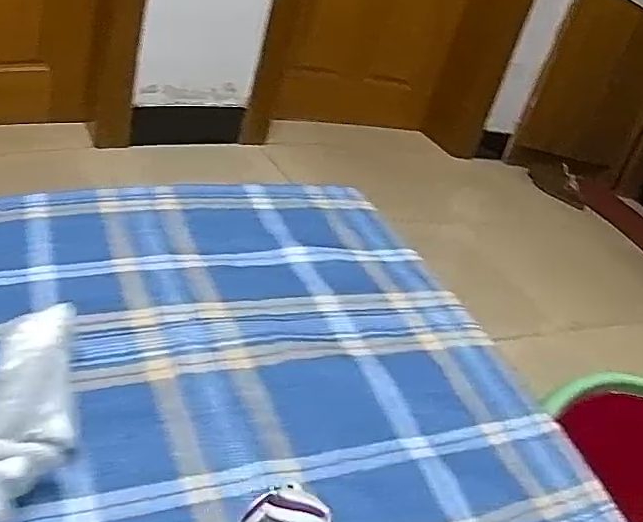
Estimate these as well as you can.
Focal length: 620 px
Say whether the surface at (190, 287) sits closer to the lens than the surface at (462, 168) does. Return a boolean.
True

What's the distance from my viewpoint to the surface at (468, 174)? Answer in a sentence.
Seen from the camera, the surface at (468, 174) lies at a depth of 2.26 m.

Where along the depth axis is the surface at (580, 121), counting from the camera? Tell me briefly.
The surface at (580, 121) is at a depth of 2.53 m.

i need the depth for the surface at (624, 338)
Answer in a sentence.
The distance from the camera to the surface at (624, 338) is 1.59 m.

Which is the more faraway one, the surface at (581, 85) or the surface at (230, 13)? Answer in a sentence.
Depth comparison of the surface at (581, 85) and the surface at (230, 13): the farther is the surface at (581, 85).

